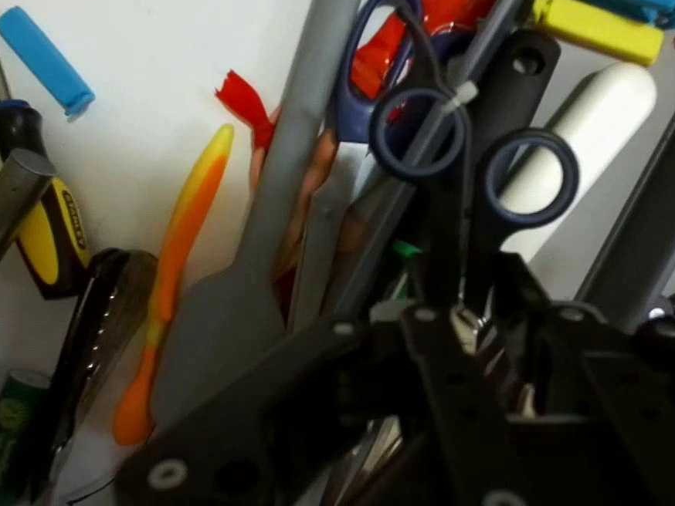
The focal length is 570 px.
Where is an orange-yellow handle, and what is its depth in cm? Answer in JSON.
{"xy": [130, 423], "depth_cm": 27.9}
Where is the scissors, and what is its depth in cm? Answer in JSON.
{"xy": [439, 177], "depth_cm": 15.5}
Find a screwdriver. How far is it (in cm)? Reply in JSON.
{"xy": [52, 242], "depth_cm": 25.7}
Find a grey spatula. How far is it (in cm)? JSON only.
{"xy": [227, 325], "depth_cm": 26.9}
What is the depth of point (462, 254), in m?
0.156
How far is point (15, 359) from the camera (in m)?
0.287
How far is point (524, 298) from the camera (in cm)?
13.9
